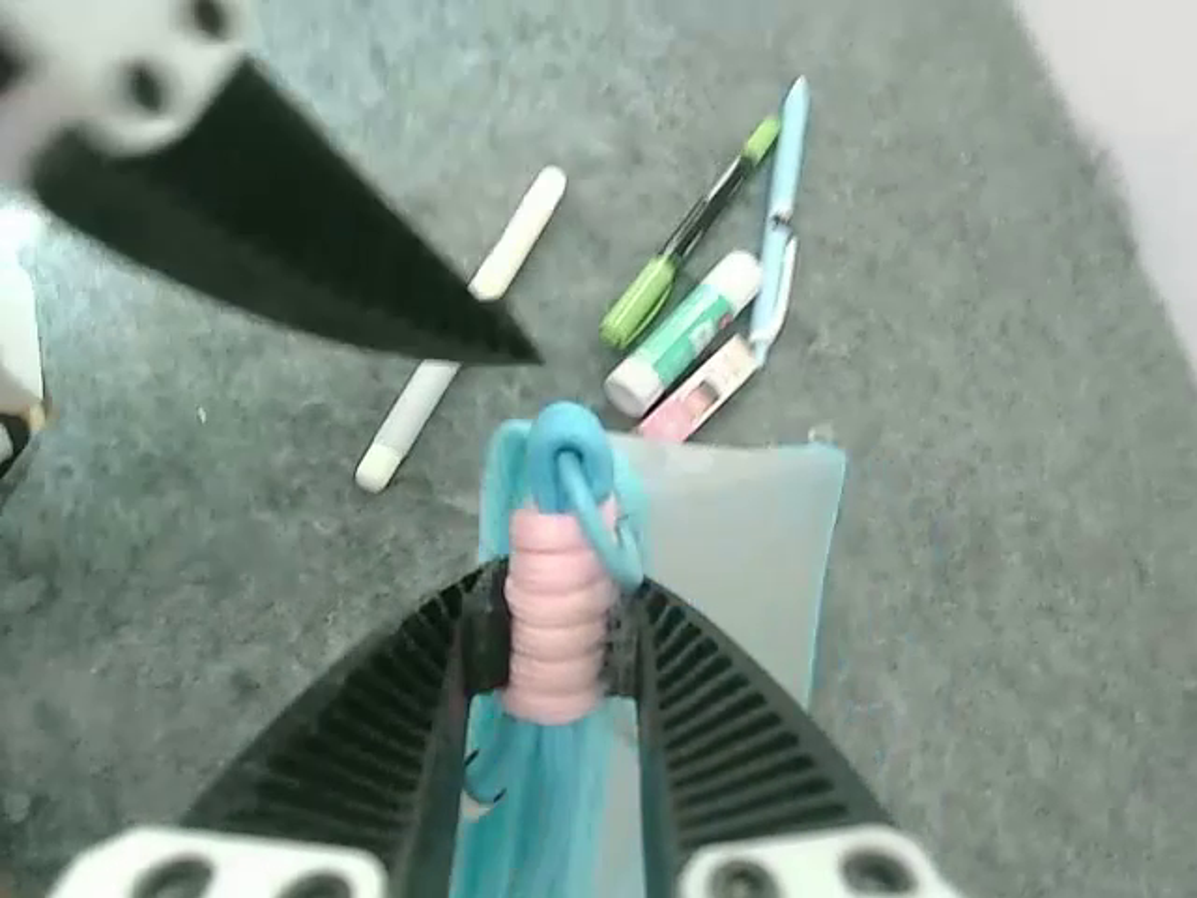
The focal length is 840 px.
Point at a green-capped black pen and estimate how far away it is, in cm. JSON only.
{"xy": [642, 300], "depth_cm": 32.6}
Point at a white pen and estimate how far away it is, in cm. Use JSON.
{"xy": [431, 382], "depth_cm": 30.0}
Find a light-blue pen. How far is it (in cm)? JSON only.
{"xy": [778, 253], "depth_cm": 35.6}
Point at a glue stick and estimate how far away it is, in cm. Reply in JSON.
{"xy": [730, 289], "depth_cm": 33.7}
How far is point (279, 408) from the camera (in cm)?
28.6
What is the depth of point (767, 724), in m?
0.096
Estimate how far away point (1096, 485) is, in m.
0.397
